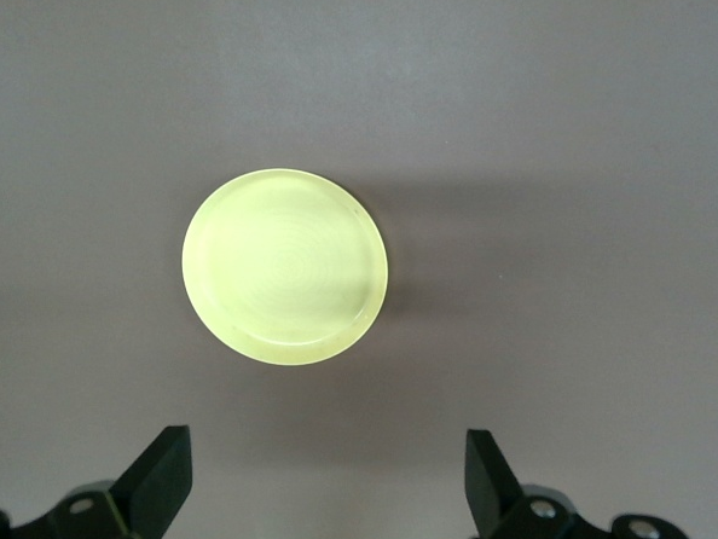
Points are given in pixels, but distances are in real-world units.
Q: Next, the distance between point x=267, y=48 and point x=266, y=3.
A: ~3.4 centimeters
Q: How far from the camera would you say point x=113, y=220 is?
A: Roughly 43.2 centimeters from the viewpoint.
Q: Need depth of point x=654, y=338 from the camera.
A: The camera is 44.6 centimeters from point x=654, y=338.
